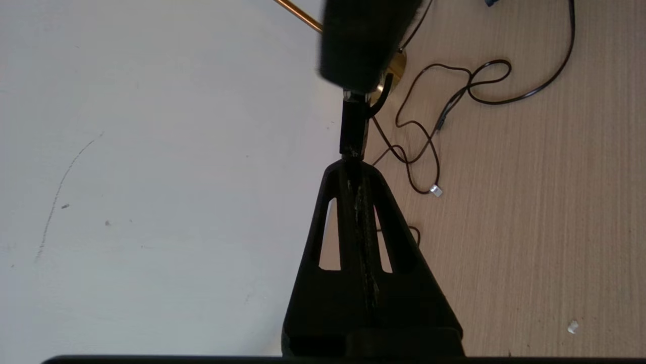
- Is point (254, 143) further back in the scene than point (531, 301)? (yes/no)
= Yes.
- Which is further off, point (225, 106) or point (138, 279)?
= point (225, 106)
- From this vantage point, how far off is point (449, 225)? Use meters. No need to be exact.
= 0.43
